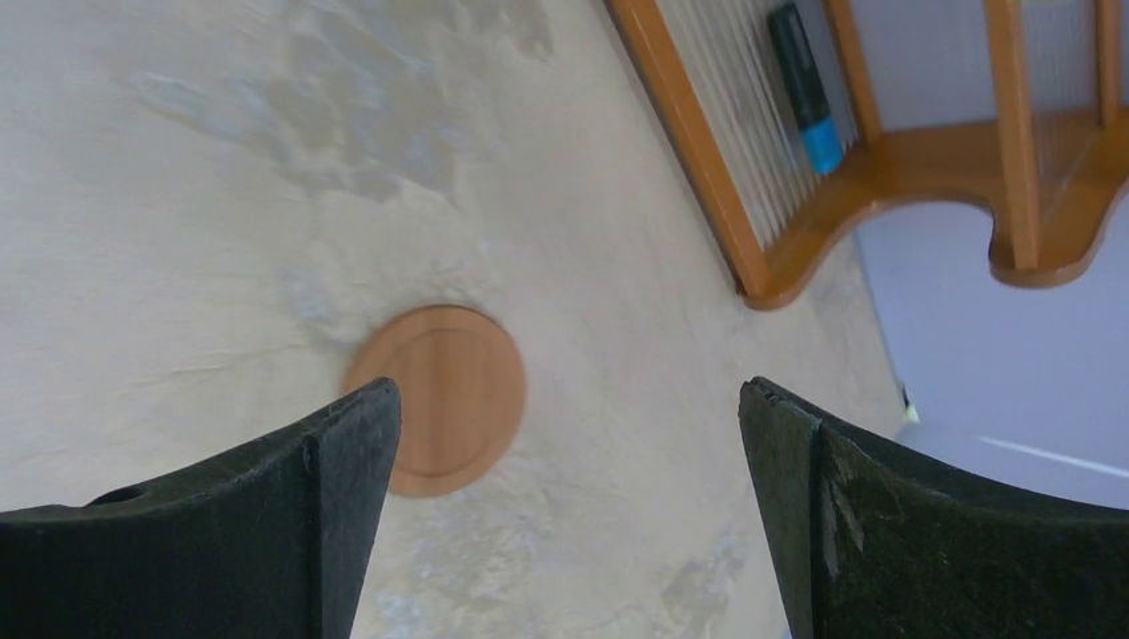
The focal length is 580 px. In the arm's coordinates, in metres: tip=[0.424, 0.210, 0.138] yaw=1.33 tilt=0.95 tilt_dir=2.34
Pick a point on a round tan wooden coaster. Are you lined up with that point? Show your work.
Round tan wooden coaster: pixel (449, 356)
Where the gripper would land if lowered straight down: (397, 332)
Gap right in the picture ≈ 0.025 m
Gap up in the picture ≈ -0.013 m
Picture right, in the arm's axes = (cos(yaw), sin(yaw)) = (cos(1.33), sin(1.33)) = (0.238, 0.971)
Picture up, in the arm's axes = (-sin(yaw), cos(yaw)) = (-0.971, 0.238)
Move = gap right × picture right + gap up × picture up = 0.025 × (0.238, 0.971) + (-0.013) × (-0.971, 0.238) = (0.019, 0.021) m
New position = tip + move = (0.424, 0.210) + (0.019, 0.021) = (0.443, 0.231) m
Length of the move = √(0.019² + 0.021²) = 0.028 m
Lined up (within 0.02 m)? 0.028 ≥ 0.02, so no
